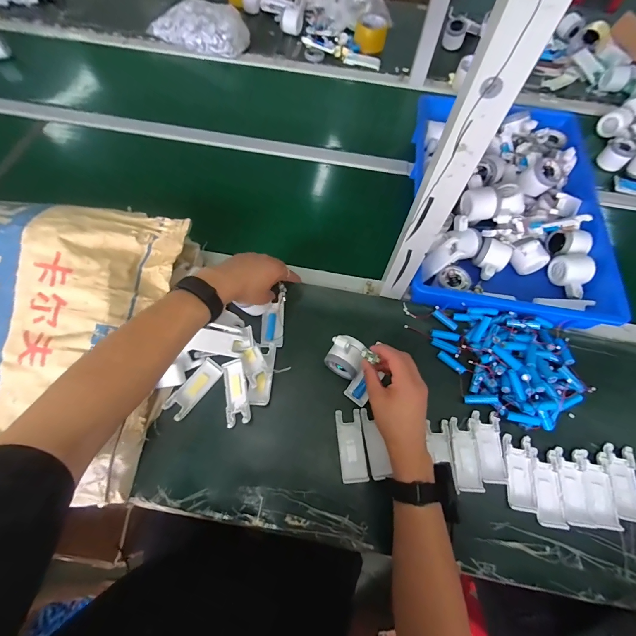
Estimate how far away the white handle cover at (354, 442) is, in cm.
49.4
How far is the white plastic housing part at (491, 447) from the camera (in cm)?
51.0
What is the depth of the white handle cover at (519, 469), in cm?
49.5
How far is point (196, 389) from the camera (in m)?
0.523
